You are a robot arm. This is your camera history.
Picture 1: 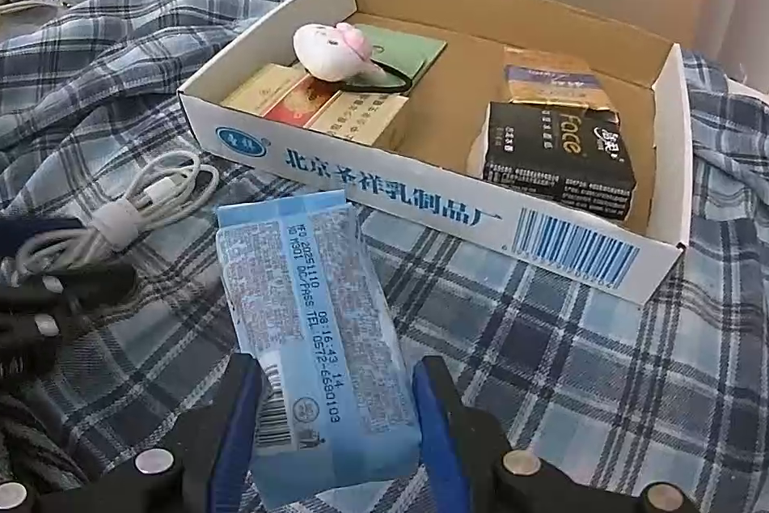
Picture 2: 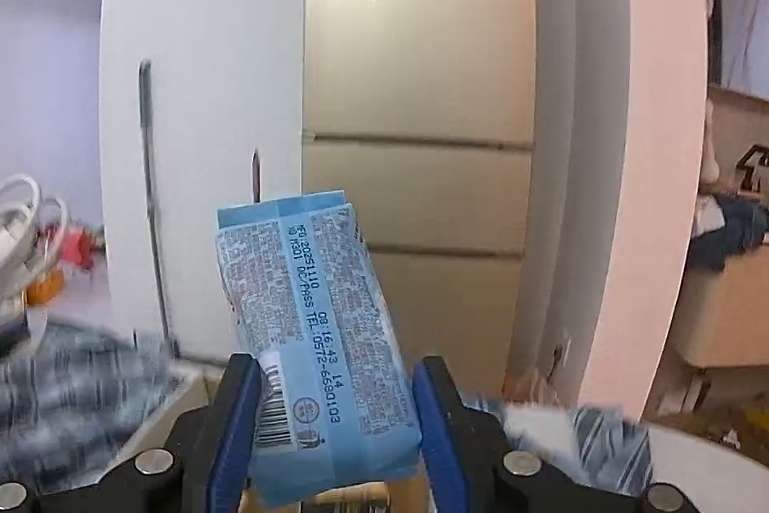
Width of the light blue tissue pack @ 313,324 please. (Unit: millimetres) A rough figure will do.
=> 34
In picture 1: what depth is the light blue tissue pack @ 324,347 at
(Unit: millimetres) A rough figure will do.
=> 115
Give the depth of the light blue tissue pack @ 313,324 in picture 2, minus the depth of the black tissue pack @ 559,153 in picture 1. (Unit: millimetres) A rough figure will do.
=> -63
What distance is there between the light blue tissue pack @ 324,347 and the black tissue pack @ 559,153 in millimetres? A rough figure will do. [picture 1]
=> 127
